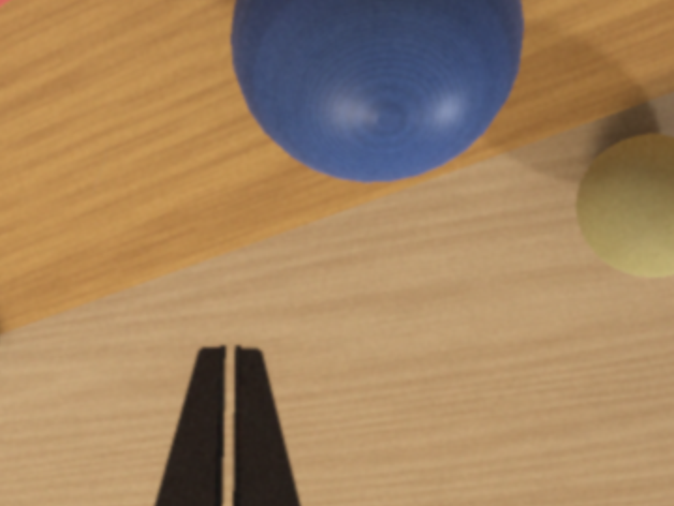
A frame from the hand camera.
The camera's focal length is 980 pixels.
Question: closer to camera: the point at column 510, row 497 or the ball seen at column 377, row 38?
Answer: ball seen at column 377, row 38

Question: closer to camera: the point at column 573, row 321 or the point at column 70, row 141?
Answer: point at column 70, row 141

Question: closer to camera: the point at column 454, row 501 or the point at column 160, row 325?
Answer: point at column 160, row 325

Question: closer to camera: the point at column 100, row 25 or the point at column 351, row 40?
Answer: point at column 351, row 40

Question: If I drew a straight line from the ball seen at column 377, row 38 to the point at column 510, row 497, how long would it be in inches? Digits only.
Answer: 10.5

